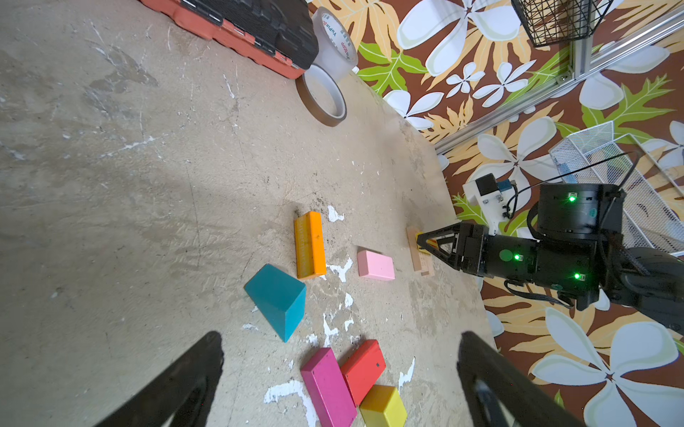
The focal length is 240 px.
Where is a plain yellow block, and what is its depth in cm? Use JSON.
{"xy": [312, 269], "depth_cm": 22.1}
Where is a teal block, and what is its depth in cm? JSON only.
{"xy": [274, 289], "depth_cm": 19.5}
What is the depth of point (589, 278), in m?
0.270
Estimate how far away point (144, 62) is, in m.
0.193
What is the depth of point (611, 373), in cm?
51.7
